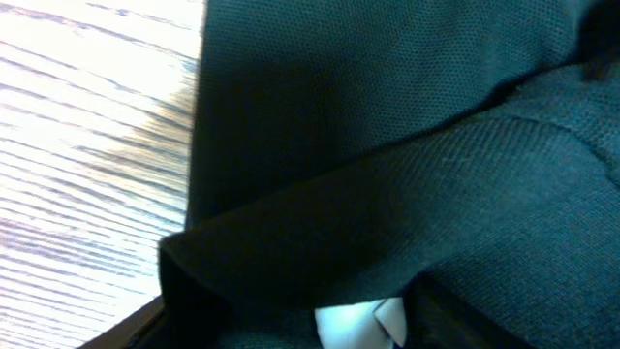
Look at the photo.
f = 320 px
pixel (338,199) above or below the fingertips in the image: above
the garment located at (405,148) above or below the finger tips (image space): above
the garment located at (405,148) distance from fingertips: 50 mm
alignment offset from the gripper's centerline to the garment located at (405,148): right 27 mm and up 41 mm
